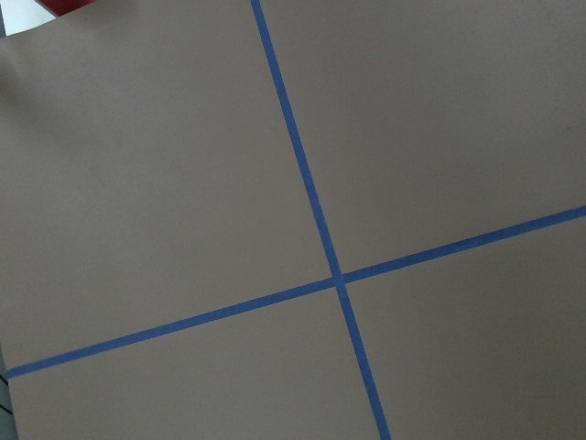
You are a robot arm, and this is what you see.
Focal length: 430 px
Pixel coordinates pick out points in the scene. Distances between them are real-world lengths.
distance from the point at (355, 77) to the point at (520, 76) is roughly 162 mm
The point at (42, 273) appears at a camera distance of 489 mm.
In this image, the depth of the point at (520, 76) is roughly 422 mm.
Along the camera's viewing axis, the point at (97, 322) is 472 mm out.
The depth at the point at (60, 147) is 500 mm.
The point at (97, 322) lies at a distance from the point at (42, 273) of about 90 mm.
The point at (552, 156) lies at roughly 410 mm from the camera.
